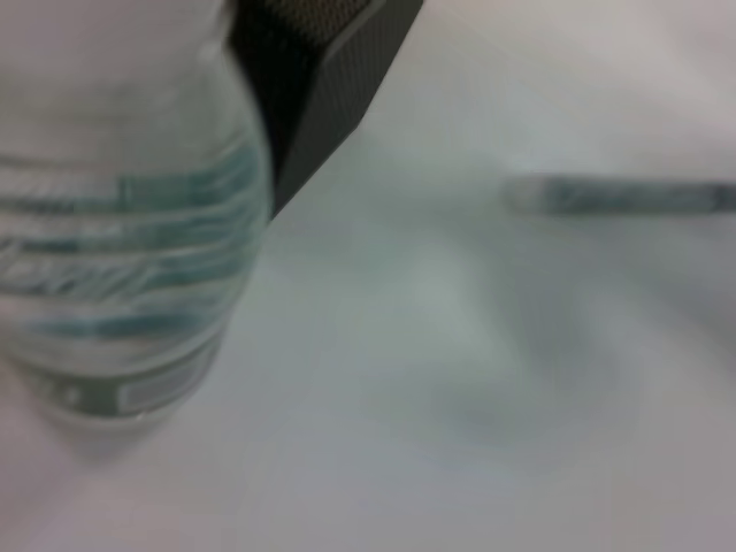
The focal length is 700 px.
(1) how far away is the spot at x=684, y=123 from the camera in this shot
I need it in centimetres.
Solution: About 33.5cm
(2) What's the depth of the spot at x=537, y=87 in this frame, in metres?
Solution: About 0.316m
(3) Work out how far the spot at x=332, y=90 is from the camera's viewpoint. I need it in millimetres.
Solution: About 191mm
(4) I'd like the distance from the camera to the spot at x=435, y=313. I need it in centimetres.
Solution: About 26.0cm
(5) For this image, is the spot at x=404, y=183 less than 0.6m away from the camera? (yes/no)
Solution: Yes
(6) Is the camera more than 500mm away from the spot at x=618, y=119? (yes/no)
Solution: No
